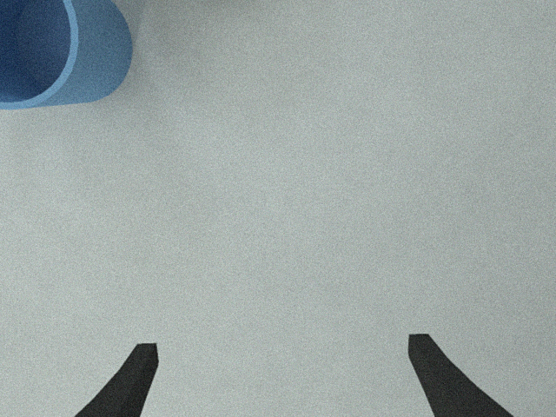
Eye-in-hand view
Operator: Depth of the mug at (48, 47) from the viewer? Round it.
Robot: Approx. 25 cm.
Operator: What's the range from the camera to the point at (284, 74)? Round it.
Robot: Approx. 26 cm.
Operator: Any idea how far the mug at (48, 47) is from the point at (204, 38)? Round it.
Robot: Approx. 9 cm.
Operator: I'd like to know the distance between the point at (263, 168) and the point at (315, 382). Round it.
Robot: Approx. 16 cm.
Operator: Which sits in front relative to the camera, the point at (486, 29) or the point at (66, 356)?
Robot: The point at (486, 29).
